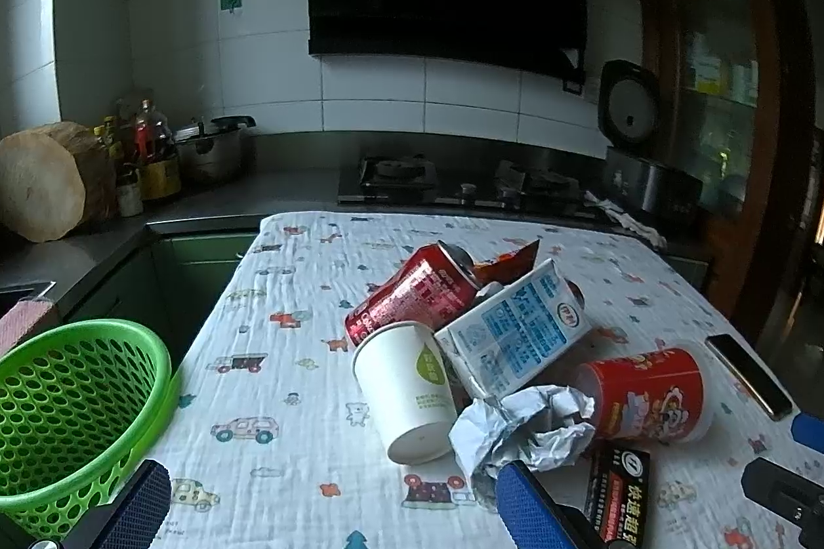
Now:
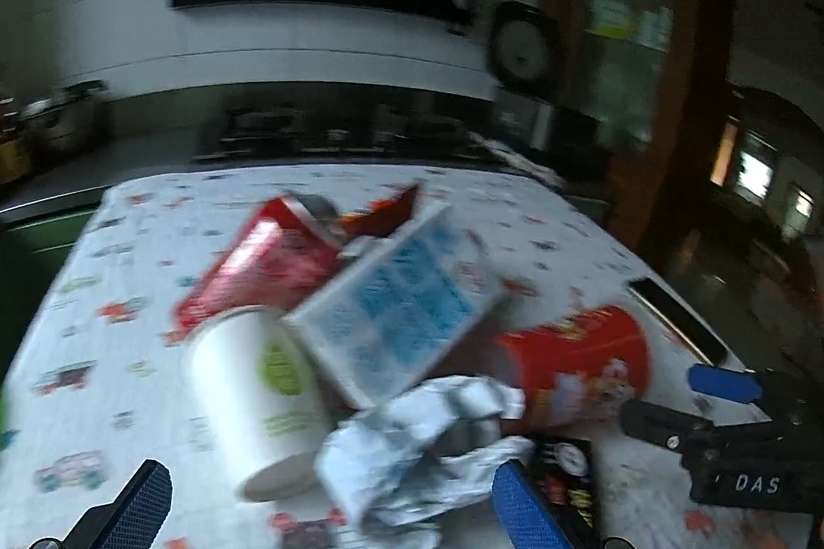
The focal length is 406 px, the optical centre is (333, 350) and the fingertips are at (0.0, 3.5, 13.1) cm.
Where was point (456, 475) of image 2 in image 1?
[543, 446]
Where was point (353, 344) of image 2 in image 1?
[481, 353]
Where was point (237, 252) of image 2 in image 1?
[400, 283]
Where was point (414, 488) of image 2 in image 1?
[513, 452]
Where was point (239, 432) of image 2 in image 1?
[394, 408]
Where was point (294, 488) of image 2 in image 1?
[428, 457]
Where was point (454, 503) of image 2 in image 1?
[538, 465]
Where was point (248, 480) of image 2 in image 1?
[399, 439]
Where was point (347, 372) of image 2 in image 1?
[475, 372]
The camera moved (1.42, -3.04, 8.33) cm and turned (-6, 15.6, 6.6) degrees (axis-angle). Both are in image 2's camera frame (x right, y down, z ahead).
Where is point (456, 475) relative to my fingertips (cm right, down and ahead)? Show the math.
Match in image 1: (543, 446)
Lens distortion: significant, but it mostly cancels in the depth
Corrected for the turn = (543, 446) rotated by (6, -15.6, -6.6) degrees = (422, 379)
Shift in y = 379 − 475 = -96 px
Pixels from centre = 379 − 350 = 29 px
Depth = (focal length × move down − pixels from centre × move ahead) / shift = (406 × (-3.04) − 29 × 8.33) / (-96) = (-1234.24 − 241.57) / (-96) = -1475.81 / (-96) = 15.4 cm
Right of the camera ≈ 5.0 cm
Down from the camera ≈ 5.1 cm
Offset = (right, down, depth) − fingertips = (5.0, 5.1, 15.4) − (0.0, 3.5, 13.1) = (5.0, 1.6, 2.3) cm
Would the fingertips close on that exact spot? no
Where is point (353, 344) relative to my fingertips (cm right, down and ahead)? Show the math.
Match in image 1: (481, 353)
Lens distortion: small
Corrected for the turn = (481, 353) rotated by (6, -15.6, -6.6) degrees = (362, 301)
Shift in y = 301 − 344 = -43 px
Pixels from centre = 301 − 350 = -49 px
Depth = (focal length × move down − pixels from centre × move ahead) / shift = (406 × (-3.04) − (-49) × 8.33) / (-43) = (-1234.24 − (-408.17)) / (-43) = -826.07 / (-43) = 19.2 cm
Right of the camera = (x − centre x) × depth / focal length = (353 − 333) × 19.2 / 406 = 0.9 cm
Down from the camera = (y − centre y) × depth / focal length = (344 − 350) × 19.2 / 406 = -0.3 cm
Offset = (right, down, depth) − fingertips = (0.9, -0.3, 19.2) − (0.0, 3.5, 13.1) = (0.9, -3.8, 6.1) cm
Would the fingertips close on that exact spot? no
